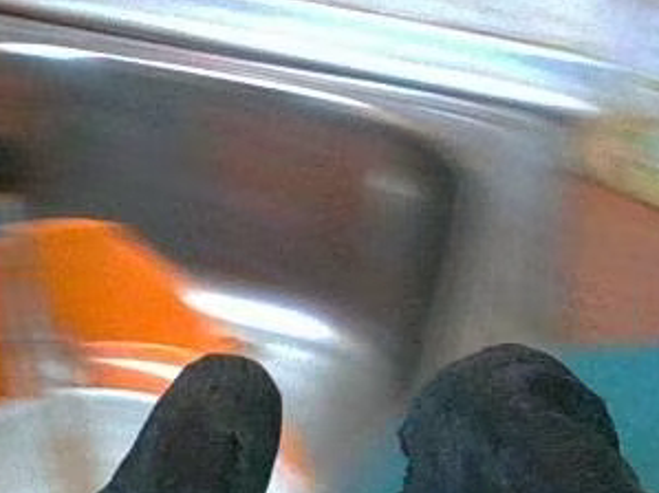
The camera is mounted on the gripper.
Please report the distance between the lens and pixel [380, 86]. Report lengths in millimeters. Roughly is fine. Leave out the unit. 506
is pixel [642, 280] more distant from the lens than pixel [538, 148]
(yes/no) no
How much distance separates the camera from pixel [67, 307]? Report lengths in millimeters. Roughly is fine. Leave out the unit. 450
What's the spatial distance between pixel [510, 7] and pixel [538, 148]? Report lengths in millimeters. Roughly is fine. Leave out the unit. 117
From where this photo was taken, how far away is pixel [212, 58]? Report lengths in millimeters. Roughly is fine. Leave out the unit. 531
